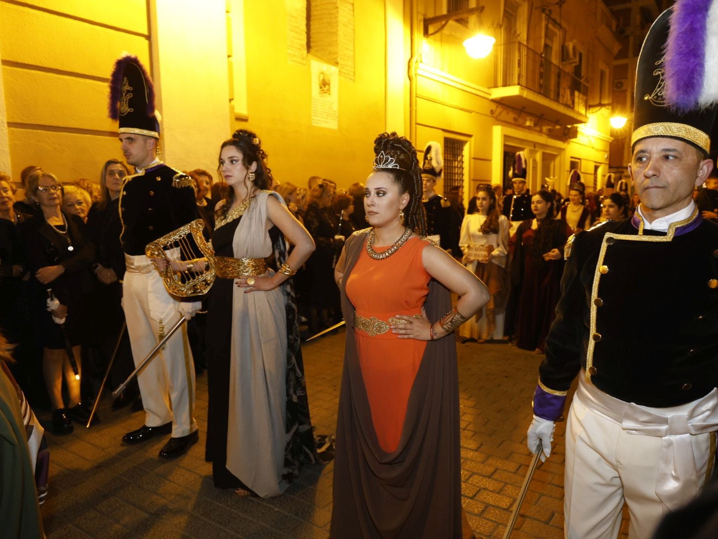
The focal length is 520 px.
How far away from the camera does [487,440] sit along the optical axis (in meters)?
4.10

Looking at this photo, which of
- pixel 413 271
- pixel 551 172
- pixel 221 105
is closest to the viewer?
pixel 413 271

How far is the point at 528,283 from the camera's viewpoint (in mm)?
6721

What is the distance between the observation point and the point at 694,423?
5.83 ft

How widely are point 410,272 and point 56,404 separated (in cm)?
348

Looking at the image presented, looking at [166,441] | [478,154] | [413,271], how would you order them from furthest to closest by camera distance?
1. [478,154]
2. [166,441]
3. [413,271]

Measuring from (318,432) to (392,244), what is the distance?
2188 mm

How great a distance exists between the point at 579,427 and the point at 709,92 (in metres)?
1.26

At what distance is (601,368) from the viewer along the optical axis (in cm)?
194

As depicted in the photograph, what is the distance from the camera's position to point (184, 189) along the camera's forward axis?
380cm

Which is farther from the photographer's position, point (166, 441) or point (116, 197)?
point (116, 197)

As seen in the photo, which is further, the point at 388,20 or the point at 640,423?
the point at 388,20

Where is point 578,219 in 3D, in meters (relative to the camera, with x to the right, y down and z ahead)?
(3.63, -0.82, 8.60)

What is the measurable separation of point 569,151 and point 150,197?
69.5 ft

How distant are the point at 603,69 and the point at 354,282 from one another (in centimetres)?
2709

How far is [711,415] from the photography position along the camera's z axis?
179cm

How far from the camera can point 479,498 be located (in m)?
3.29

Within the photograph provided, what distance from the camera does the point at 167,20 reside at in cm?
657

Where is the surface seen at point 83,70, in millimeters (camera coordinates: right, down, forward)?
(-3154, -2281, 5893)

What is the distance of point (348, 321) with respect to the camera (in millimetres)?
2705

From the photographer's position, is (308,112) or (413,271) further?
(308,112)

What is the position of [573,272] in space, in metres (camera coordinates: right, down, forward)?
(0.86, 0.01, 2.09)

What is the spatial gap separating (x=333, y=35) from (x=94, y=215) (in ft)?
21.0
